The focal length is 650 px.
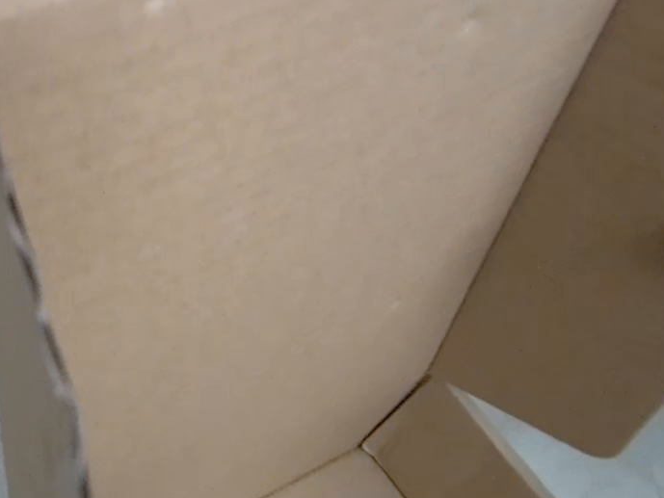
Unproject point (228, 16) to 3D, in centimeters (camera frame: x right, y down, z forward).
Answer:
(-1.3, -2.7, 8.2)

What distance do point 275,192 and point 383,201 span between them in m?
0.032

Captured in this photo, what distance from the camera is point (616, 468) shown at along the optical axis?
0.331m

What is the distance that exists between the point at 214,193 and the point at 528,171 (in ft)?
0.316

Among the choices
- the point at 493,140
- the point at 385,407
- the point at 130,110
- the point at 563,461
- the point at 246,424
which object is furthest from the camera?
the point at 563,461

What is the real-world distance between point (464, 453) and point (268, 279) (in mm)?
140

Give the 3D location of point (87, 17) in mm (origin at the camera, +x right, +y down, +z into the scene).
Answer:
(-26, -24, 66)

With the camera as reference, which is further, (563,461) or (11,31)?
(563,461)

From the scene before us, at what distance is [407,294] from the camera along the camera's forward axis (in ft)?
0.602

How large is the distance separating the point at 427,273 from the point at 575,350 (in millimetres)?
44

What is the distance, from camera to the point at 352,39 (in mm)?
103

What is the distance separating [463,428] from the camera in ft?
0.803

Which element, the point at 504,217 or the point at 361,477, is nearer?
the point at 504,217

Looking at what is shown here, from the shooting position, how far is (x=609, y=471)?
328 mm

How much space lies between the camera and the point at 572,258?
187 millimetres

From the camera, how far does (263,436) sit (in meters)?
0.195

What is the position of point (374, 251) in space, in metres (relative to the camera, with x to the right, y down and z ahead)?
(0.007, 0.000, 0.156)

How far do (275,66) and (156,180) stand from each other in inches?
0.88

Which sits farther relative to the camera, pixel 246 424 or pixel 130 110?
pixel 246 424

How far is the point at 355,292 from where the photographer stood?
6.46 inches

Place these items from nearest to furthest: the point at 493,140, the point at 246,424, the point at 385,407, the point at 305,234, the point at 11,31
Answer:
the point at 11,31 → the point at 305,234 → the point at 493,140 → the point at 246,424 → the point at 385,407

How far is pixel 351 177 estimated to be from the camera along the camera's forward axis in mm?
129
